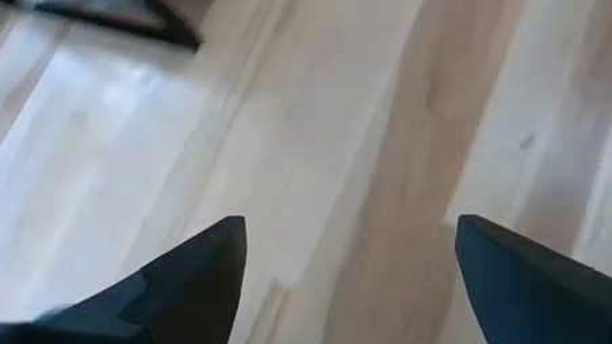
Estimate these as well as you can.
Kindly provide the distance between point (409, 165) and point (294, 297). (Unit: mm)
70 millimeters
Point (301, 110) farther than point (409, 165) by (mm)?
27 millimeters
Camera-to-point (23, 197) range (mm)?
252 millimeters
Between point (184, 149) and point (23, 197), how far is it (mm)?
108 millimeters
